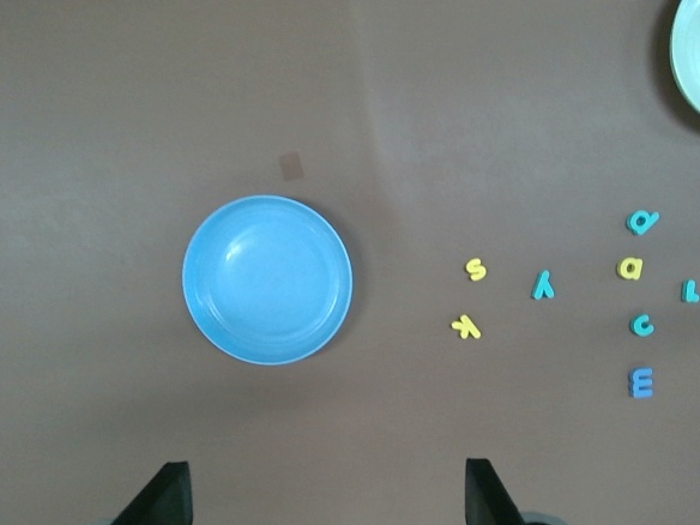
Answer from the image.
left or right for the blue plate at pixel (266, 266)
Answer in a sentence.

From the hand's current position, the blue plate at pixel (266, 266) is to the left.

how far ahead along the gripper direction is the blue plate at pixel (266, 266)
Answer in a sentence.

Along the tool axis, the blue plate at pixel (266, 266) sits beyond the tool tip by 398 mm.

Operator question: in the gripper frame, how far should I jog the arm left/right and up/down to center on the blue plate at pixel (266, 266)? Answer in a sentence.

The in-plane displacement from the gripper axis to the blue plate at pixel (266, 266) amounts to 102 mm to the left and 59 mm up.

